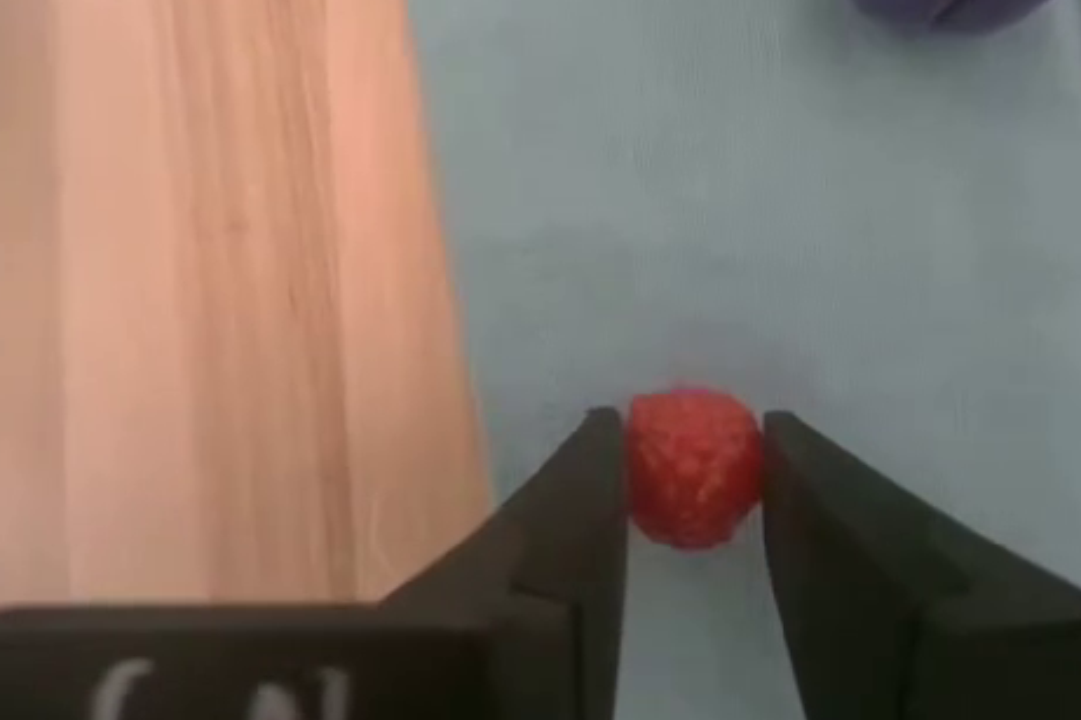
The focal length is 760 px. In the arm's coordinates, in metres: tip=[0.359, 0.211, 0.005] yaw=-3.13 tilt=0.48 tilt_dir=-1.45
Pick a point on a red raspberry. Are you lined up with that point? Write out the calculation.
Red raspberry: at (690, 465)
Going straight down, the gripper lands at: (706, 453)
Gap right in the picture ≈ -0.003 m
Gap up in the picture ≈ -0.001 m
Picture right, in the arm's axes = (cos(yaw), sin(yaw)) = (cos(-3.13), sin(-3.13)) = (-1.000, -0.012)
Picture up, in the arm's axes = (-sin(yaw), cos(yaw)) = (0.012, -1.000)
Move = gap right × picture right + gap up × picture up = -0.003 × (-1.000, -0.012) + (-0.001) × (0.012, -1.000) = (0.003, 0.001) m
Target = tip + move = (0.359, 0.211) + (0.003, 0.001) = (0.362, 0.212) m
Distance to move = √(0.003² + 0.001²) = 0.003 m
Lined up (within 0.02 m)? 0.003 < 0.02, so yes
